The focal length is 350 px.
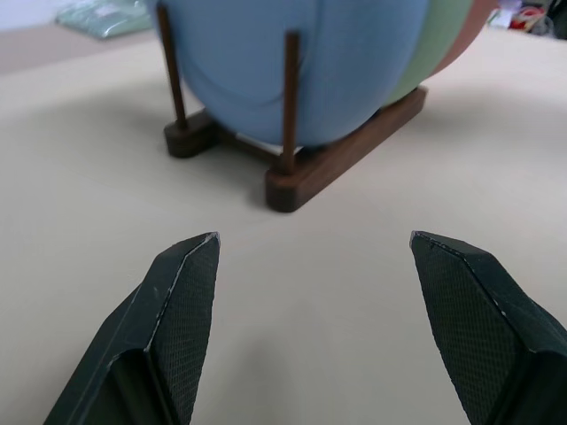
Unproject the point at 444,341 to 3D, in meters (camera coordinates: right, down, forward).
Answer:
(0.039, 0.030, 0.083)

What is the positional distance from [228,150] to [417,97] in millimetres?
181

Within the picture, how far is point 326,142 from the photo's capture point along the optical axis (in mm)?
217

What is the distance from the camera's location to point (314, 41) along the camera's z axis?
0.513 feet

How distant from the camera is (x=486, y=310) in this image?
0.217 feet

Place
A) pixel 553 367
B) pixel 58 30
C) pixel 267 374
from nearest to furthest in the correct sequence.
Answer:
pixel 553 367, pixel 267 374, pixel 58 30

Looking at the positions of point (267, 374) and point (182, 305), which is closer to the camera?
point (182, 305)

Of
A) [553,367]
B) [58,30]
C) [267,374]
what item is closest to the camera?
[553,367]

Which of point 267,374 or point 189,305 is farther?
point 267,374

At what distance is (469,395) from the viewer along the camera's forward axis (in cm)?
7.2

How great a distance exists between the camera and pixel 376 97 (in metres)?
0.186

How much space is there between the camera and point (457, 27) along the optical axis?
20.1 cm

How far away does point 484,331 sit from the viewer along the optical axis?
0.067 m

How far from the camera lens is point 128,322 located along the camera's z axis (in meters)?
0.062

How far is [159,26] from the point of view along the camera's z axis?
204 mm

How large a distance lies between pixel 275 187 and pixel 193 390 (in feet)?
0.464

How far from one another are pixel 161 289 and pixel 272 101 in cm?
14.6

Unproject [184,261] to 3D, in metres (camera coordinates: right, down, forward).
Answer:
(-0.021, 0.010, 0.076)

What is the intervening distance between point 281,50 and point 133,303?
144 millimetres

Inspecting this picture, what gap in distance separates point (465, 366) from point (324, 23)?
0.459 ft

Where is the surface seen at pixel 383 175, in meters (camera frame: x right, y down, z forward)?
(0.072, -0.028, 0.250)

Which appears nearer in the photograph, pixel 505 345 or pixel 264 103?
pixel 505 345

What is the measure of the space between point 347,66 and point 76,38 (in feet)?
1.671
